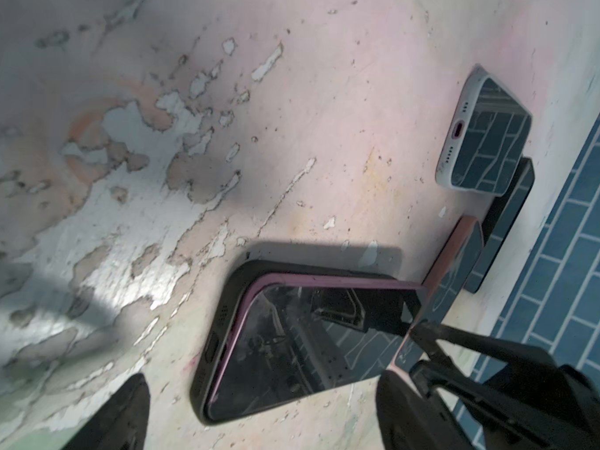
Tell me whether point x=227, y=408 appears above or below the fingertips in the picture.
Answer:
Point x=227, y=408 appears below the fingertips in the picture.
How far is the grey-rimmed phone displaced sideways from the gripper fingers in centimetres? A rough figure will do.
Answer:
18cm right, approximately.
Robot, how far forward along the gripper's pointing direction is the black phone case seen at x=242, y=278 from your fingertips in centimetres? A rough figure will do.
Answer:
Roughly 4cm ahead of the tips.
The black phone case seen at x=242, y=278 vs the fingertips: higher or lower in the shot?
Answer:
The black phone case seen at x=242, y=278 is higher in the shot.
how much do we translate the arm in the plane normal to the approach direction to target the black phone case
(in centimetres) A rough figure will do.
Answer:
About 1cm left and 1cm up.
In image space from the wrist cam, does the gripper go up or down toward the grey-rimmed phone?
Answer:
Shift up, then it points at the grey-rimmed phone.
